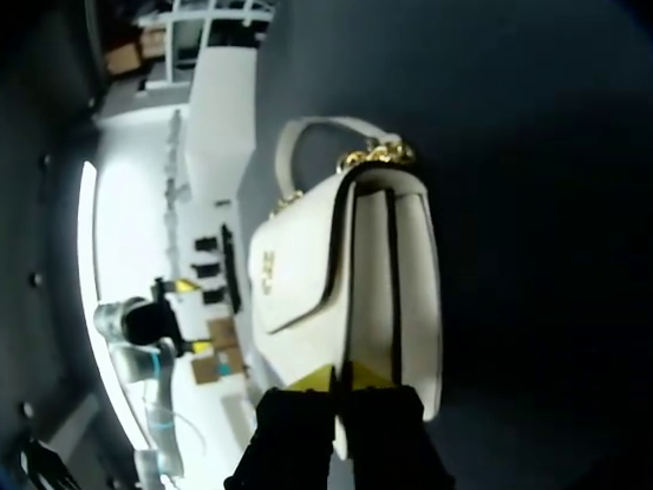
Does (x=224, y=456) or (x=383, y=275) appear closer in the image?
(x=383, y=275)

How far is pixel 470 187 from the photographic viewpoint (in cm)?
9.2

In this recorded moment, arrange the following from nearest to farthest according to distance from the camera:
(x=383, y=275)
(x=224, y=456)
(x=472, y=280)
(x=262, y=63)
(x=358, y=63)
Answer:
(x=472, y=280) < (x=383, y=275) < (x=358, y=63) < (x=262, y=63) < (x=224, y=456)

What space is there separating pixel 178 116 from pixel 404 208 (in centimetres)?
255.9

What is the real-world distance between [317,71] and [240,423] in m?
3.37

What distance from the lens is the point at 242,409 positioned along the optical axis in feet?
8.00

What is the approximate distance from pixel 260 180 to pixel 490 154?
1.320 feet

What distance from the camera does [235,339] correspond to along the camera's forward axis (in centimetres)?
242.0

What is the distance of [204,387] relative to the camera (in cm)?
225.7

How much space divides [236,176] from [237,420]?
3.03m

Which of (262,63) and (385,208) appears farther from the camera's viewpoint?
(262,63)

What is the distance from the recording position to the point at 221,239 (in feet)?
5.84

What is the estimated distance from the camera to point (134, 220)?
2298 mm

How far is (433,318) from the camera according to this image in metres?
0.11

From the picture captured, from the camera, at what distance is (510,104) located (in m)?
0.07

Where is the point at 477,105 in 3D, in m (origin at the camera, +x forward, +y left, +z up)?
(0.080, -0.062, 0.061)

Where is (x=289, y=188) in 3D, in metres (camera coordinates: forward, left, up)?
(0.280, 0.042, 0.065)

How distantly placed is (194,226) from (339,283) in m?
2.81

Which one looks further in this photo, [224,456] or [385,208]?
[224,456]

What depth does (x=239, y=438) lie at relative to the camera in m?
2.32

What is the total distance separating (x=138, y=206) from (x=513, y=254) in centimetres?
325.2

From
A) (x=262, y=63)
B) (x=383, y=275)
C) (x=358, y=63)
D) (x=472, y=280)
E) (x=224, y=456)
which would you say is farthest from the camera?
(x=224, y=456)

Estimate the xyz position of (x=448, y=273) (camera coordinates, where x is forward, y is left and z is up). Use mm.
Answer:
(106, -56, -12)
